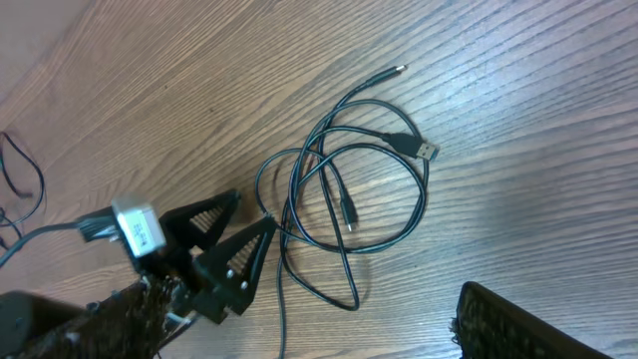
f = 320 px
Query: Sighting down the gripper, is the small plug at (349,210) within 0.046 metres of that line?
Result: no
Query: What's the range from the camera to the small plug at (349,210)?
Result: The scene depth at the small plug at (349,210) is 0.312 metres.
